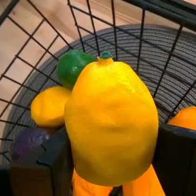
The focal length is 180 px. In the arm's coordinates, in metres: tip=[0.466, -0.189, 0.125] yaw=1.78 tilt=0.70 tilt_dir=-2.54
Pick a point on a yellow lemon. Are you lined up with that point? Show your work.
Yellow lemon: pixel (112, 125)
Where the gripper would land if it went straight down: (110, 128)
Offset right in the picture ≈ 0.009 m
Offset up in the picture ≈ -0.002 m
Picture right, in the arm's axes = (cos(yaw), sin(yaw)) = (cos(1.78), sin(1.78)) = (-0.208, 0.978)
Picture up, in the arm's axes = (-sin(yaw), cos(yaw)) = (-0.978, -0.208)
Move = offset right × picture right + offset up × picture up = 0.009 × (-0.208, 0.978) + (-0.002) × (-0.978, -0.208) = (0.000, 0.009) m
New position = tip + move = (0.466, -0.189) + (0.000, 0.009) = (0.466, -0.180) m
Length of the move = √(0.000² + 0.009²) = 0.009 m
Lined up (within 0.02 m)? 0.009 < 0.02, so yes
